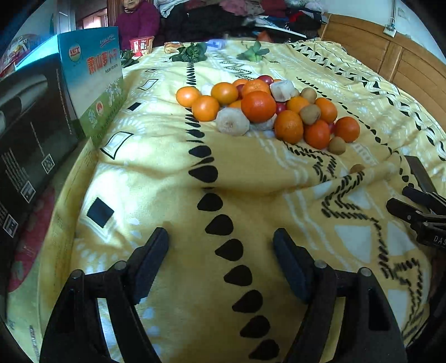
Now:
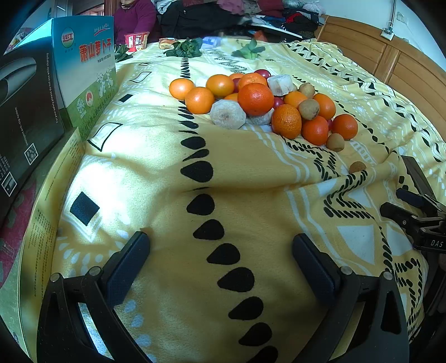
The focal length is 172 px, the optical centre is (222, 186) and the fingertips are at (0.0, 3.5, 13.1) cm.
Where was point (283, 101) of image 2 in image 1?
[286, 106]
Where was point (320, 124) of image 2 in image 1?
[321, 129]
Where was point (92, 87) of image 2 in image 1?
[102, 97]
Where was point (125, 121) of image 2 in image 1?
[136, 131]
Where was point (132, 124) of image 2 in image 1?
[142, 134]
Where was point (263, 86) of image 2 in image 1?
[265, 94]
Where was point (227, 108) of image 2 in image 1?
[231, 116]
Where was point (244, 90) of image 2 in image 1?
[247, 98]
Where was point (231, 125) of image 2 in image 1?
[235, 132]
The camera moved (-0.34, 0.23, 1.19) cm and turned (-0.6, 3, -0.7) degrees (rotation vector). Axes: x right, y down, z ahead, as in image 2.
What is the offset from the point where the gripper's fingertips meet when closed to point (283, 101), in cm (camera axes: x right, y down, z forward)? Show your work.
Match in image 1: (286, 106)
Lens distortion: too large to triangulate
Depth by eye ~ 19.8 cm
Right of the camera ~ 8.2 cm
Down from the camera ~ -11.4 cm
Offset = (right, down, depth) - fingertips = (8.2, -11.4, 19.8) - (0.0, 3.5, 13.1) = (8.2, -14.9, 6.7) cm
Between the fingers? no
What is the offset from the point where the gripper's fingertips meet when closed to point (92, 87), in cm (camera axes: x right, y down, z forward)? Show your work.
Match in image 1: (102, 97)
Lens distortion: too large to triangulate
Depth by eye ~ 14.5 cm
Right of the camera ~ -16.7 cm
Down from the camera ~ -12.7 cm
Offset = (right, down, depth) - fingertips = (-16.7, -12.7, 14.5) - (0.0, 3.5, 13.1) = (-16.7, -16.2, 1.4) cm
Between the fingers? no
